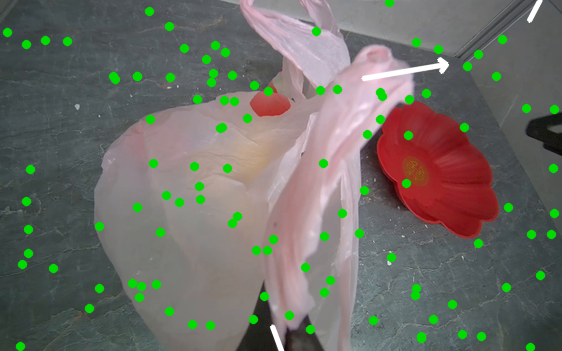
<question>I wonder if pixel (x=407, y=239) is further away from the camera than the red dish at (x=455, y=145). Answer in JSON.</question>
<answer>{"estimate": false}</answer>
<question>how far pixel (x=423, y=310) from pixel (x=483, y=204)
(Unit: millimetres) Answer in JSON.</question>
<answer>{"estimate_mm": 220}</answer>
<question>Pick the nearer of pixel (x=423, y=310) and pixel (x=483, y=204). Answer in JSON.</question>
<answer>{"estimate": "pixel (x=423, y=310)"}</answer>
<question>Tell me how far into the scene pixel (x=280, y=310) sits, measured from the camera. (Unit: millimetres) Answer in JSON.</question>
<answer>{"estimate_mm": 68}</answer>
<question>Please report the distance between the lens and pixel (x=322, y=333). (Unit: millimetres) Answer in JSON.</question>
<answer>{"estimate_mm": 256}</answer>
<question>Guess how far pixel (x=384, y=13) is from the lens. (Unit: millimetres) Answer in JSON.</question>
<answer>{"estimate_mm": 550}</answer>
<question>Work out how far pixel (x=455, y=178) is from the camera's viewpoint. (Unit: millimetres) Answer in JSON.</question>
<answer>{"estimate_mm": 412}</answer>
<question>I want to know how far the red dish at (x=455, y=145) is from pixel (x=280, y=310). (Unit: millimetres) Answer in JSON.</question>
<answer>{"estimate_mm": 526}</answer>
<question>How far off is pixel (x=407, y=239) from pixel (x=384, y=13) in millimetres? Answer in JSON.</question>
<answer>{"estimate_mm": 564}</answer>
